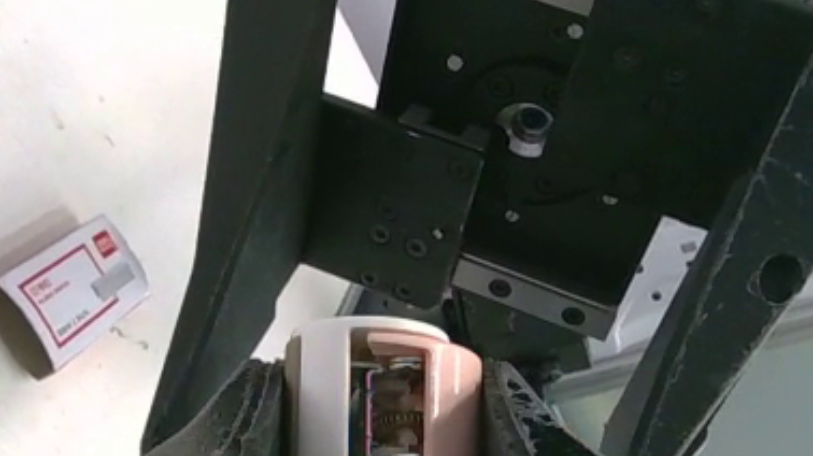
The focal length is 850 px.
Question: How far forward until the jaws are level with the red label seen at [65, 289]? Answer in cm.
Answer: Approximately 11.1 cm.

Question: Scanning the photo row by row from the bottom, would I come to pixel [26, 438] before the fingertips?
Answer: Yes.

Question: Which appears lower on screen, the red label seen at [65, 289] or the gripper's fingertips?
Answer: The gripper's fingertips are lower in the photo.

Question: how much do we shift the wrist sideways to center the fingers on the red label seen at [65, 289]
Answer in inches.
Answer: Just about 4.7 in to the left.

